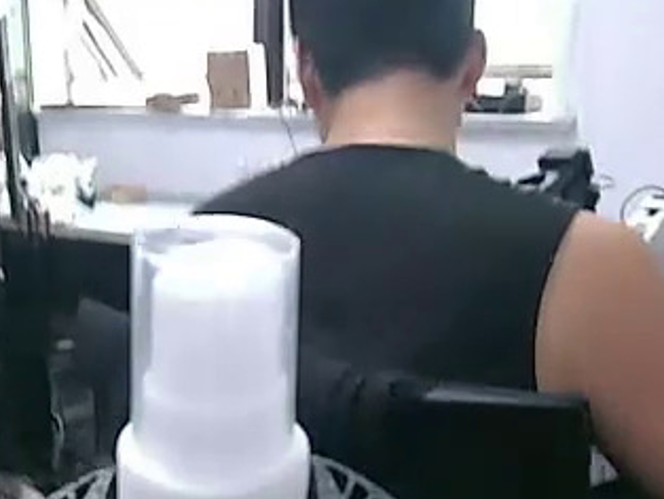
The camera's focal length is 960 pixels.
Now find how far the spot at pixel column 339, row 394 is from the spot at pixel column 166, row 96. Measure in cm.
235 cm
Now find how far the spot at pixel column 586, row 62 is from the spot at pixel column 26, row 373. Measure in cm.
151 cm
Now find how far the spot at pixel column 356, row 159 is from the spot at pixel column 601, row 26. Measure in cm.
150 cm
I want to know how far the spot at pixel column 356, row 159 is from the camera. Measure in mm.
789 mm
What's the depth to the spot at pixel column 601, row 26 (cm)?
213 cm
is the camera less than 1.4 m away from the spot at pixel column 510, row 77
no
